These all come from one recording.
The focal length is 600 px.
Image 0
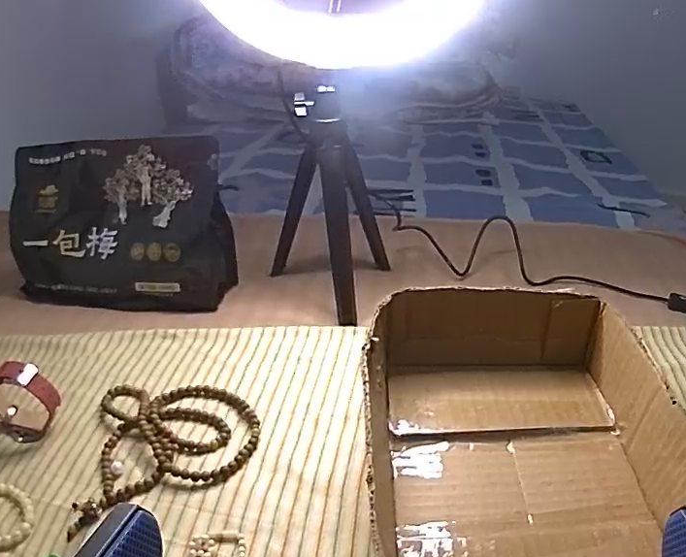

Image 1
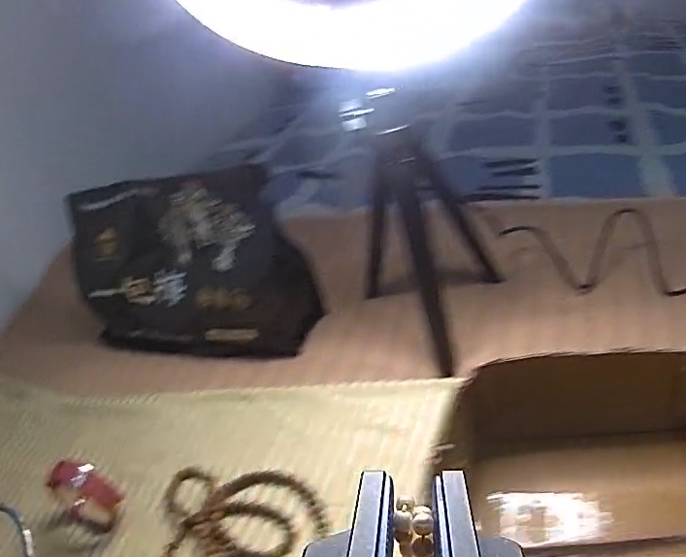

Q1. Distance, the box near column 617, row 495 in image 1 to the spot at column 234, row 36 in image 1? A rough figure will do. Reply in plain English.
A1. Roughly 14 inches.

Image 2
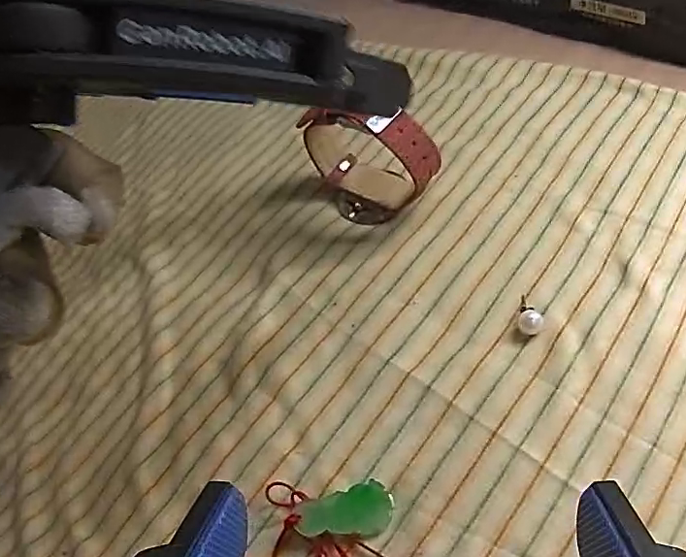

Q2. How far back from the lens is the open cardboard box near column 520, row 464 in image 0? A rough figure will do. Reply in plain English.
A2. Approximately 13 inches.

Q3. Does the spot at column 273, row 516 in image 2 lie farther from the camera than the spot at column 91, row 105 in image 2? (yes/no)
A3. No

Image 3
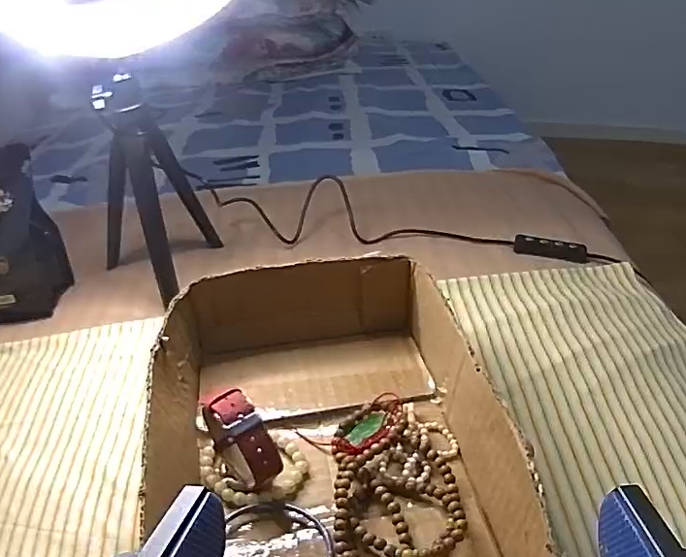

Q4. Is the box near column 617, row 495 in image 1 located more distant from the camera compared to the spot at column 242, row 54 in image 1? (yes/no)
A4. No

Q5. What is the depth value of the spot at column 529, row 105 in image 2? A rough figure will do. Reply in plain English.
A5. The spot at column 529, row 105 in image 2 sits about 11 inches away.

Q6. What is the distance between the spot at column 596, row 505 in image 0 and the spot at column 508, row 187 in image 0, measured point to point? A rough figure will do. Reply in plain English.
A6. That's roughly 25 inches.

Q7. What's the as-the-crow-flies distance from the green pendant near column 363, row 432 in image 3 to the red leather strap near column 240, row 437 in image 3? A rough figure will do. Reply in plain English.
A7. 3 inches or so.

